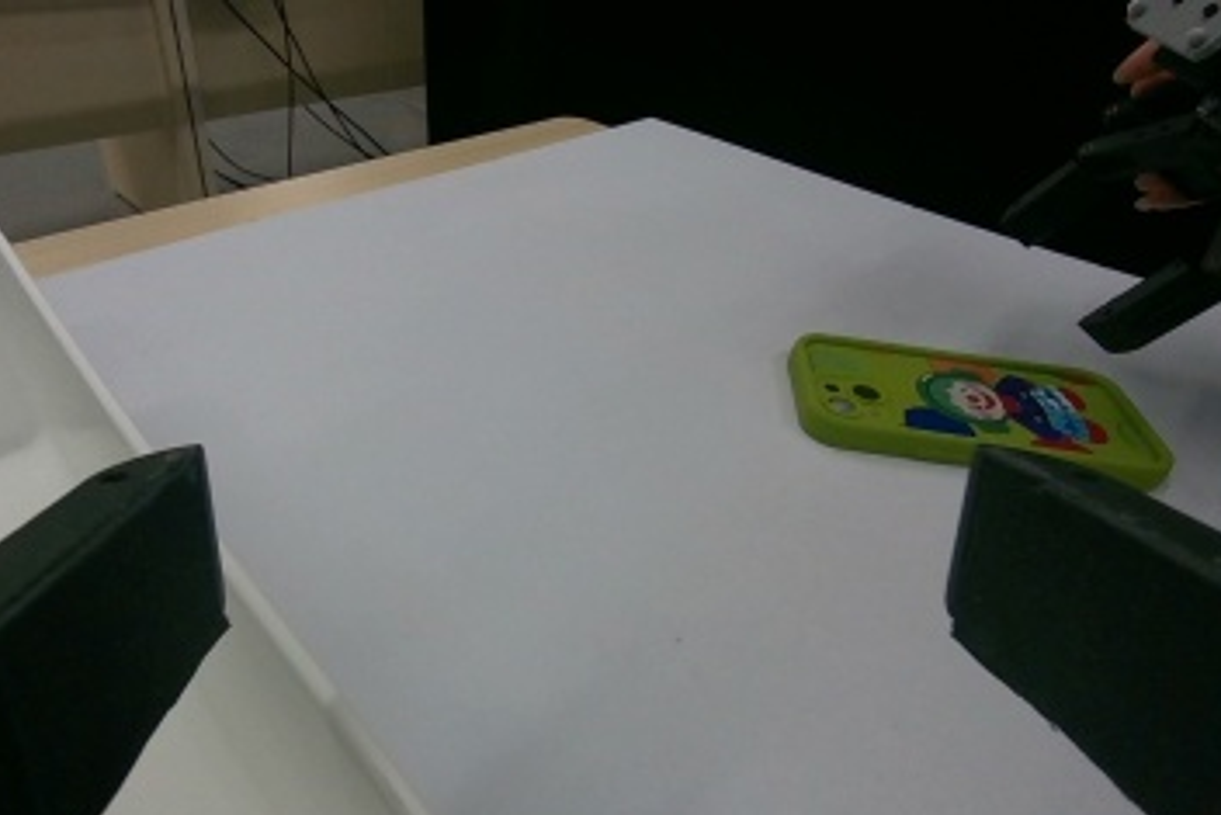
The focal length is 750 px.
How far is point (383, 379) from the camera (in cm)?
34.2
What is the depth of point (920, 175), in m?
1.035
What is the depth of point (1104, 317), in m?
0.307
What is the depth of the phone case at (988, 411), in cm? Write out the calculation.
Actual size ≈ 16.0 cm
Opposite edges: (795, 386), (1156, 434)
Apparent size = √((1156 - 795)² + (434 - 386)²) = 364 px
Distance = focal length × actual size / apparent size = 750 × 16.0 / 364 = 33.0 cm
